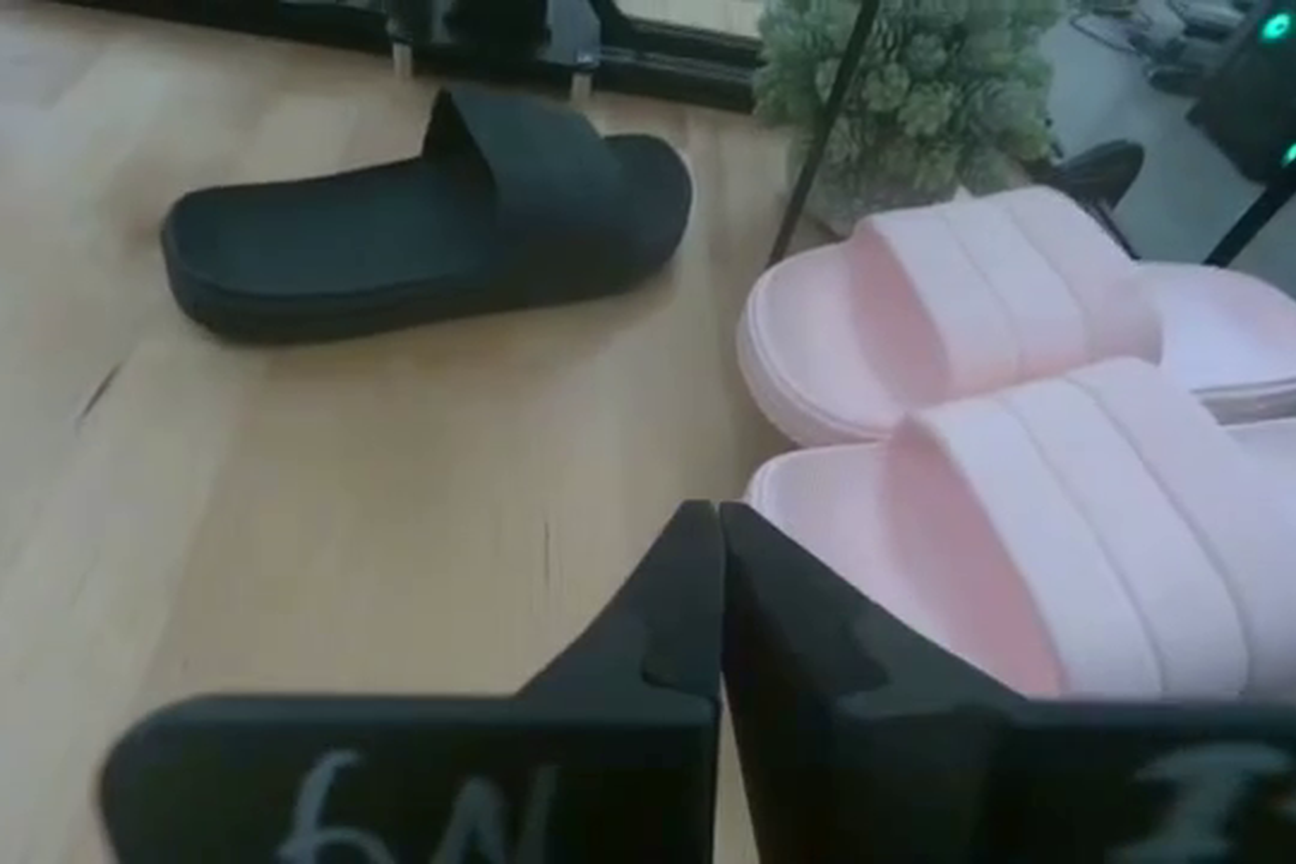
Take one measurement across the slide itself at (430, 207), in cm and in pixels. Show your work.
Real span ≈ 22.9 cm
Endpoints: (163, 249), (685, 167)
Apparent span = √((685 - 163)² + (249 - 167)²) = 528 px
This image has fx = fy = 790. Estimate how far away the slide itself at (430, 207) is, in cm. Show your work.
Depth = focal length · real span / apparent span = 790 · 22.9 / 528 = 34.3 cm
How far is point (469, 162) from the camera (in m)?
0.343
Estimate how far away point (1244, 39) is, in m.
2.712
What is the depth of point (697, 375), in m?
0.345
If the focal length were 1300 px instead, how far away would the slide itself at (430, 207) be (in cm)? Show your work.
Depth = focal length · real span / apparent span = 1300 · 22.9 / 528 = 56.4 cm
